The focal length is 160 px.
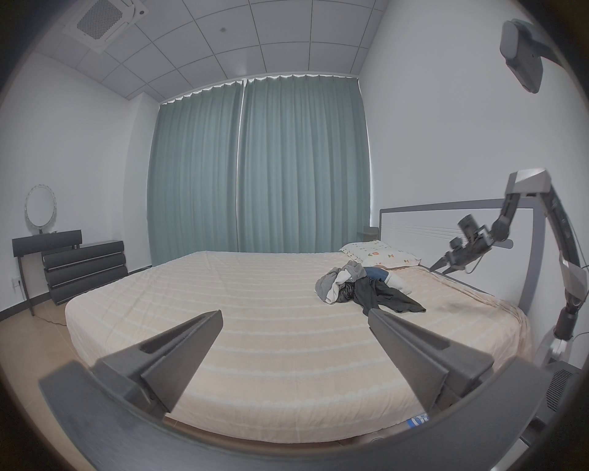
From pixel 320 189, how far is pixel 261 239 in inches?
38.10

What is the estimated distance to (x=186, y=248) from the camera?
2.05 m

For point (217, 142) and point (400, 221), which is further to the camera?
point (217, 142)

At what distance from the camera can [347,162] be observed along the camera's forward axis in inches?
73.13

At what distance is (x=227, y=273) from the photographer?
38.40 inches

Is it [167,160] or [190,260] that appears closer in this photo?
[190,260]

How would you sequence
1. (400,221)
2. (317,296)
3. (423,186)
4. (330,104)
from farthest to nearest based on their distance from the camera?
(330,104) > (400,221) > (423,186) > (317,296)

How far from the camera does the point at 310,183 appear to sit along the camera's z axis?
6.212ft

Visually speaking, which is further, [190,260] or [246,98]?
[246,98]

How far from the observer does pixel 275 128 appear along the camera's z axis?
1823 millimetres

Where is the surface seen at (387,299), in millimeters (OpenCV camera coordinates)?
(392, 270, 583)

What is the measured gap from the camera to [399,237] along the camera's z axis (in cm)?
121.7

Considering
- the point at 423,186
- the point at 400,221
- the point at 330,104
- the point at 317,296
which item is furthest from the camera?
the point at 330,104

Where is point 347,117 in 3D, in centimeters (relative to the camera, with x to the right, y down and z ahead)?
(72.3, -158.2, 177.5)

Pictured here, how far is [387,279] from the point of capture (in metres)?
0.66

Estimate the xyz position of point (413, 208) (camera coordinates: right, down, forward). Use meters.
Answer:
(0.910, -0.208, 1.026)

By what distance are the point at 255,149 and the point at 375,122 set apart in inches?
59.66

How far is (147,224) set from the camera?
201.9cm

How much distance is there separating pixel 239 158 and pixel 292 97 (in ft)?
3.70

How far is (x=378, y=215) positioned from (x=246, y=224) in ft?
5.24

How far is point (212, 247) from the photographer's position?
202.6cm

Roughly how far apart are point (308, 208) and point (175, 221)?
6.286 ft

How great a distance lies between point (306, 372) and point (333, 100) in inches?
105.28
